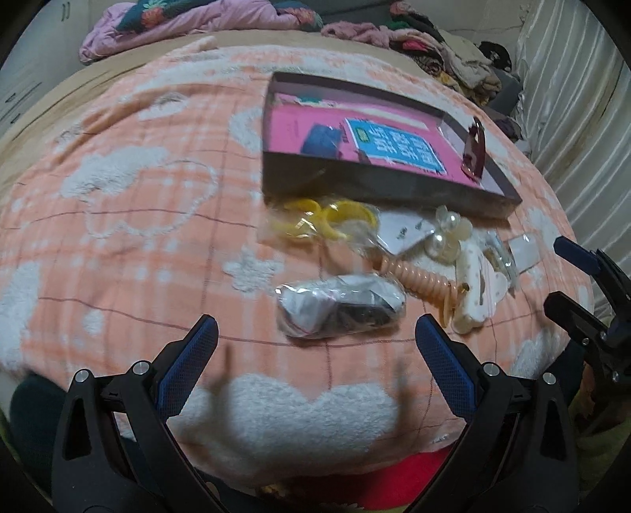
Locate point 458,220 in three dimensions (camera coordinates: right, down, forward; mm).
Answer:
(119, -26, 176)

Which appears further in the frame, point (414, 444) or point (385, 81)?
point (385, 81)

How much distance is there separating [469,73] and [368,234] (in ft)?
6.092

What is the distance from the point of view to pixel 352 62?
55.6cm

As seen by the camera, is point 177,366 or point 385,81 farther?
point 385,81

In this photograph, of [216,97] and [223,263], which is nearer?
[223,263]

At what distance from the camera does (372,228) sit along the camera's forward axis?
0.524 ft

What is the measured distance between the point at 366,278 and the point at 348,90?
305mm

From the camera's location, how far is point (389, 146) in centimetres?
25.5

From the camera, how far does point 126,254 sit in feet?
0.446

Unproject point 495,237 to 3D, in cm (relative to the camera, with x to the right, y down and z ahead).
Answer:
(18.5, -1.4, 19.9)

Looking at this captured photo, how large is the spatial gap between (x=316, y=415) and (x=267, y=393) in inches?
1.30

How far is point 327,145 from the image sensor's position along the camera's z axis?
0.192m

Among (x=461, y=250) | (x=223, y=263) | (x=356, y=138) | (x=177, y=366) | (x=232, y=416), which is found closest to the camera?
(x=177, y=366)

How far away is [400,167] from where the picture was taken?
0.777 ft

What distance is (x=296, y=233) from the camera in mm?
167

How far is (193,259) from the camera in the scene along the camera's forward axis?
0.479ft

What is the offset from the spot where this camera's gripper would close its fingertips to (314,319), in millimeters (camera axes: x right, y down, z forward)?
(0, 3, 0)

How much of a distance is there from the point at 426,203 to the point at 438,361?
6.33 inches

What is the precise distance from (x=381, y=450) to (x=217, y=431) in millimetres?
106

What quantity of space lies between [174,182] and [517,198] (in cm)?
37.6

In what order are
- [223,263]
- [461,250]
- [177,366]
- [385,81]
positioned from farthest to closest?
[385,81]
[461,250]
[223,263]
[177,366]

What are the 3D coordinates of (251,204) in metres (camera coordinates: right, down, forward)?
(-0.049, -0.036, 0.179)

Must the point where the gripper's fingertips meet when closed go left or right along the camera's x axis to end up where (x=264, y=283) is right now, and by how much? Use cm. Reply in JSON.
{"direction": "left", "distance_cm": 3.1}

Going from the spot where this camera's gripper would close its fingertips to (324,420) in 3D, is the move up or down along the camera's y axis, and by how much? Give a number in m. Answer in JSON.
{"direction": "down", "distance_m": 0.068}

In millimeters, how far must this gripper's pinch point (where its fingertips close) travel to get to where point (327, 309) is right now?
8

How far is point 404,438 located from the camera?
0.121 metres
